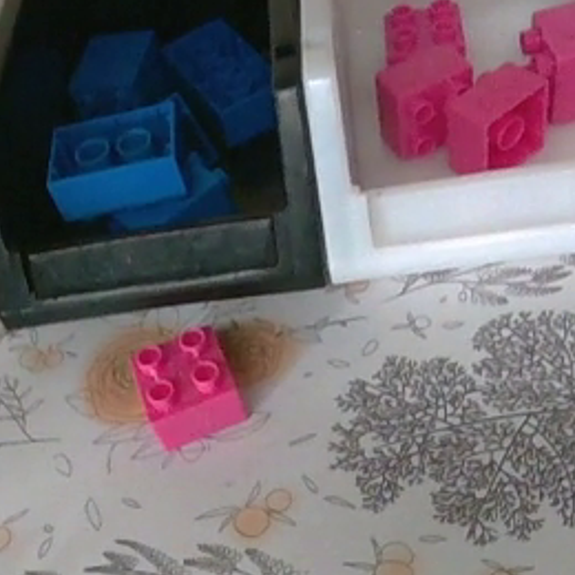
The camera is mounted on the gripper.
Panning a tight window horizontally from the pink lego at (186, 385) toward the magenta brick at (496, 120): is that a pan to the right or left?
right

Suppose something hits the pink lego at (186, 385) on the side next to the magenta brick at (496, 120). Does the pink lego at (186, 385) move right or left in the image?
left

